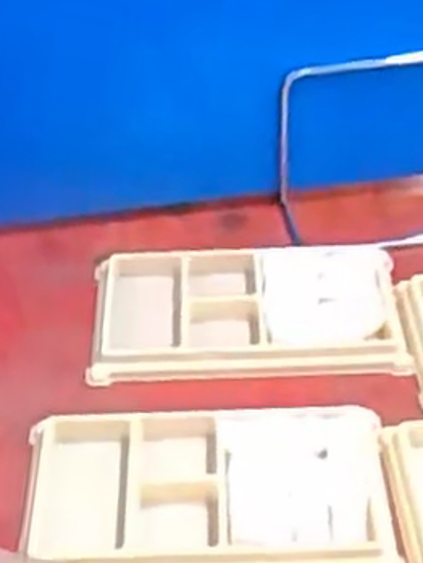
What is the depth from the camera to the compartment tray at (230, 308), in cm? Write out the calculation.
Edge pixels: (95, 321), (398, 308)
Physical span across the view ≈ 13.5 cm
Span in pixels = √((398 − 95)² + (321 − 308)²) = 303 px
Focal length ≈ 1080 px
Depth = focal length × physical span / span in pixels = 1080 × 13.5 / 303 = 48.1 cm
